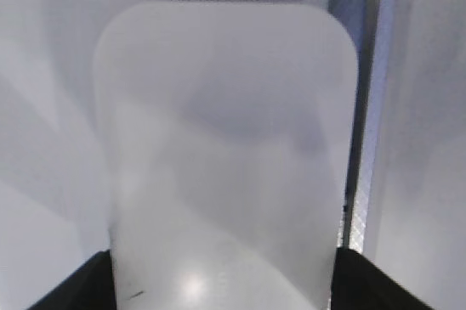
Say how far the tool tip is from the eraser near (225, 188).
A: 0.046 m B: 0.032 m
-> B
